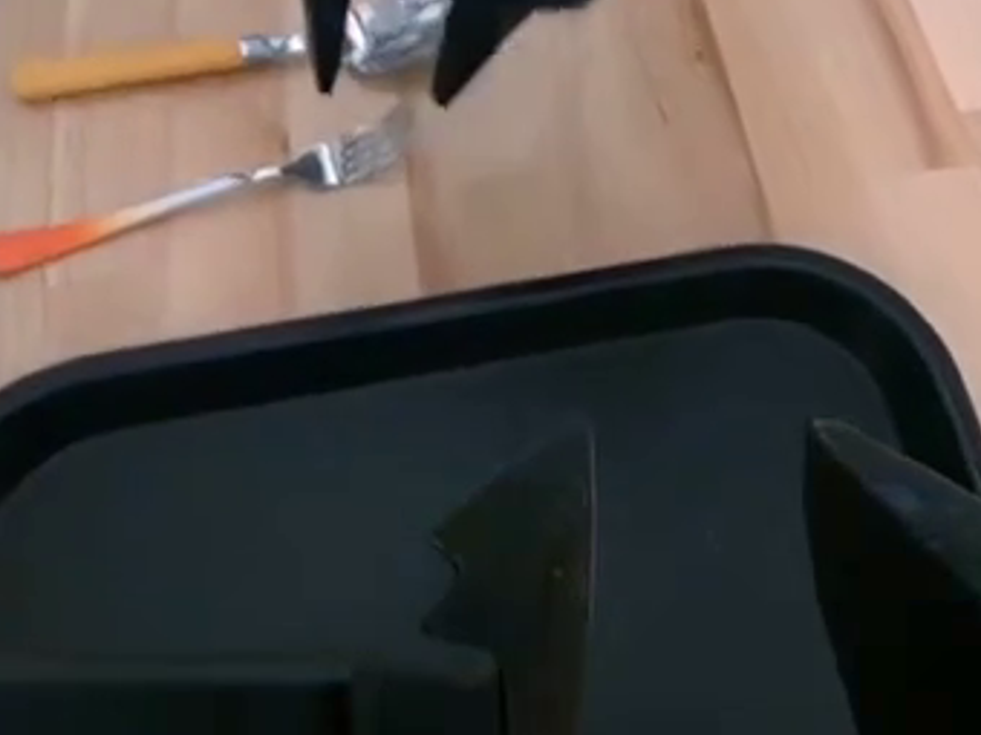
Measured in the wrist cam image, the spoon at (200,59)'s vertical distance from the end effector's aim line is 1.1 centimeters up.
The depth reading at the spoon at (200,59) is 38.9 centimeters.
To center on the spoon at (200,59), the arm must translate left.
